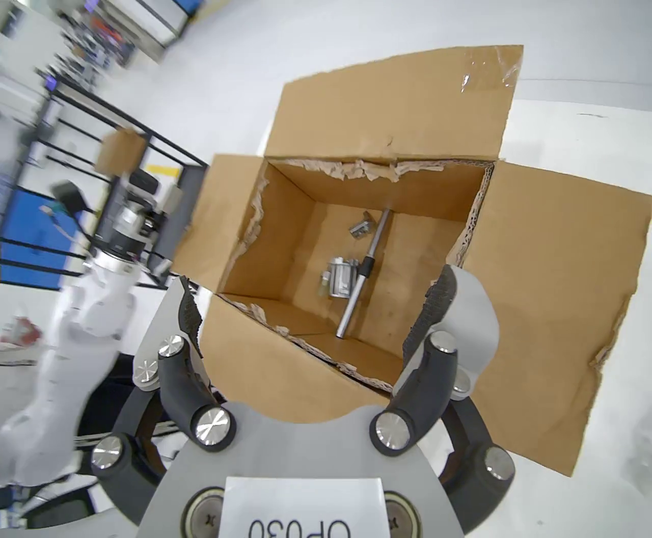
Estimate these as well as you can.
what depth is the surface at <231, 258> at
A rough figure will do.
about 378 mm
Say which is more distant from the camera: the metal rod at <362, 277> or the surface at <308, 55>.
the surface at <308, 55>
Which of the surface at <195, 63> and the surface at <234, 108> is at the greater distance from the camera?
the surface at <195, 63>
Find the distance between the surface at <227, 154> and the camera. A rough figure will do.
about 423 mm
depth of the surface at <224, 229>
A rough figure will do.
about 390 mm
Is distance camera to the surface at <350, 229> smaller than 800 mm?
yes
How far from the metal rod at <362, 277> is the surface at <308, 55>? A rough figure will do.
about 1929 mm
